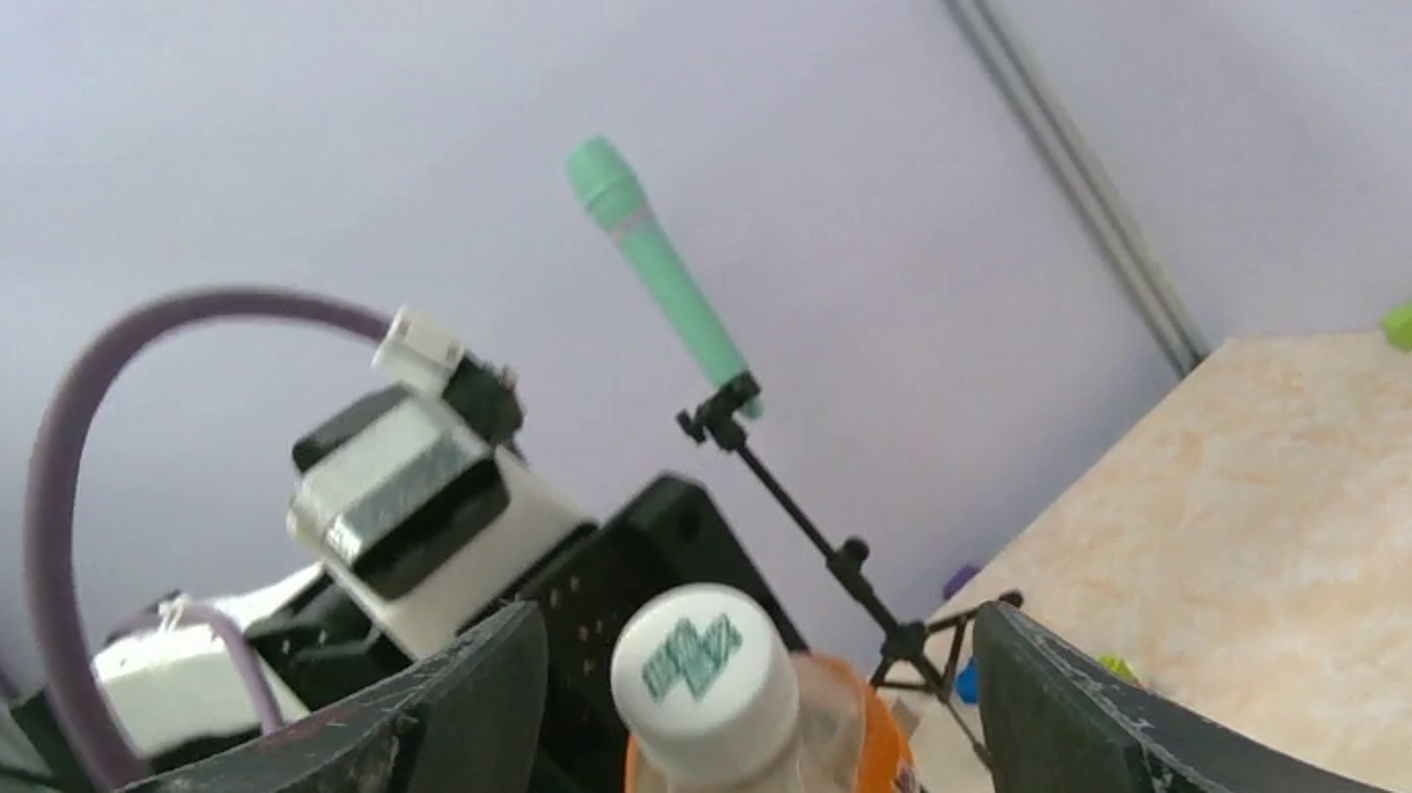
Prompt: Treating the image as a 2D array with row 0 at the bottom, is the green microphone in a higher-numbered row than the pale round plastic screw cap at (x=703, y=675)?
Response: yes

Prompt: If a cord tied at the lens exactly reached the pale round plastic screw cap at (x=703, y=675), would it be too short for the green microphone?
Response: yes

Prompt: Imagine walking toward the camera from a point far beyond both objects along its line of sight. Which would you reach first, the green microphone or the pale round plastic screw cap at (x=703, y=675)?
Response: the green microphone

